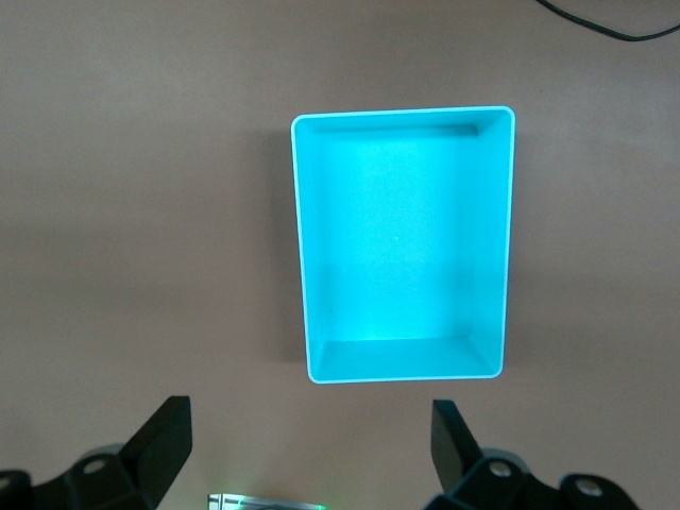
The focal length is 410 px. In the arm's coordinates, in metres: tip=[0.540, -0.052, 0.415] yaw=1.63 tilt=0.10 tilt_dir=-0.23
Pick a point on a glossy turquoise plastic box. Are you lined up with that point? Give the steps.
Glossy turquoise plastic box: at (405, 190)
Spot straight below the gripper: (340, 237)
Offset right in the picture ~ 0.090 m
Offset up in the picture ~ 0.063 m
Picture right, in the arm's axes = (cos(yaw), sin(yaw)) = (cos(1.63), sin(1.63)) = (-0.059, 0.998)
Picture up, in the arm's axes = (-sin(yaw), cos(yaw)) = (-0.998, -0.059)
Move = offset right * picture right + offset up * picture up = 0.090 * (-0.059, 0.998) + 0.063 * (-0.998, -0.059) = (-0.068, 0.086) m
New position = tip + move = (0.540, -0.052) + (-0.068, 0.086) = (0.472, 0.034) m
Distance to move = sqrt((-0.068)**2 + 0.086**2) = 0.110 m
Lined up (within 0.02 m)? 0.110 >= 0.02, so no
